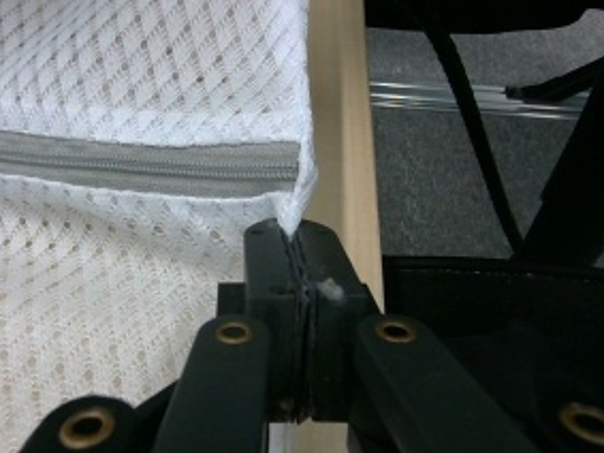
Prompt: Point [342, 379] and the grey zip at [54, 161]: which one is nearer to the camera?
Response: point [342, 379]

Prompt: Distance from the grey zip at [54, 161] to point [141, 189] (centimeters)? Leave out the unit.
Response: 3.3

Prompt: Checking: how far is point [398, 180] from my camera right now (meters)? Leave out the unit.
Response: 1.039

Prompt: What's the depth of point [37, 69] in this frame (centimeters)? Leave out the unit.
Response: 15.3

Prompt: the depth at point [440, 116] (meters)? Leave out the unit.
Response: 1.168

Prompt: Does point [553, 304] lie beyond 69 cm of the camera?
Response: Nope.

